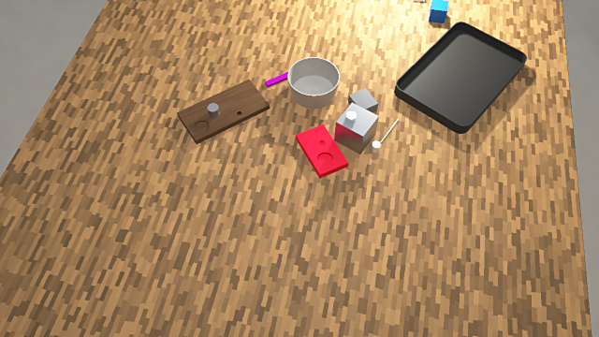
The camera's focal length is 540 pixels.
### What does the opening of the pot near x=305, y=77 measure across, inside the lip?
11.3 centimetres

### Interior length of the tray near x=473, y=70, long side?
28.6 centimetres

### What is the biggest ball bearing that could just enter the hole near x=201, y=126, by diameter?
3.4 centimetres

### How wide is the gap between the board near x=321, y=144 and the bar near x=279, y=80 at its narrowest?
16.3 centimetres

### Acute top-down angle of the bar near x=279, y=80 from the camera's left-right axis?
30°

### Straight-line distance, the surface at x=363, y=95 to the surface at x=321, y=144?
16.1 centimetres

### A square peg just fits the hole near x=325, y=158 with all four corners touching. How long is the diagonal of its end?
3.4 centimetres

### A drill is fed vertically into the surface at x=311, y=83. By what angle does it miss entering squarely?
0°

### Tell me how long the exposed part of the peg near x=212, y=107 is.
2.2 centimetres

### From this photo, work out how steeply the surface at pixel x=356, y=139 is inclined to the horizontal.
89°

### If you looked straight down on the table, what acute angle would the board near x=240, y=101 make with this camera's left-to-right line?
33°

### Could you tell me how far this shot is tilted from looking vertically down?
33°

